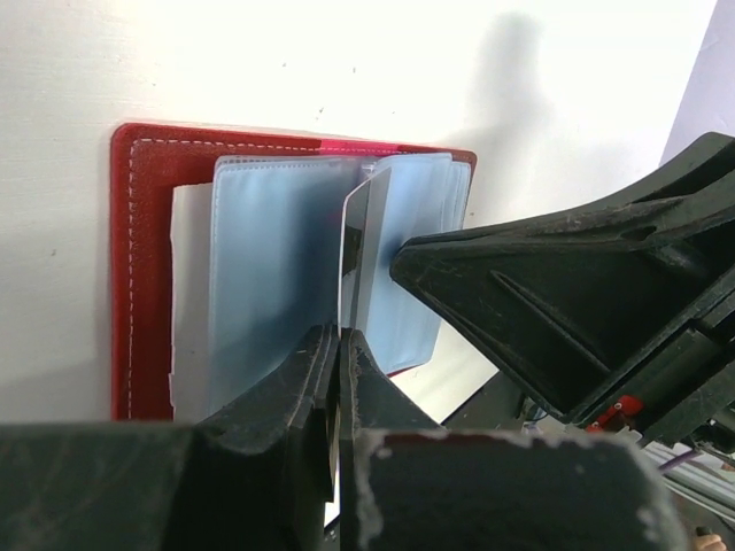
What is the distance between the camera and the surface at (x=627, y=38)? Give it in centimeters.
About 35.9cm.

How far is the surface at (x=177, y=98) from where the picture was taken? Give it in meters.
About 0.109m.

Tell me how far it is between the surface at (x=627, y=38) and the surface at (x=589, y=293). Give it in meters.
About 0.288m.

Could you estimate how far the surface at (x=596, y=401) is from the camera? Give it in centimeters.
About 16.4cm.

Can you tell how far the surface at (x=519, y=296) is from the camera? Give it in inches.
About 6.6in.

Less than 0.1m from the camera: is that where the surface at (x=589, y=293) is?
No.

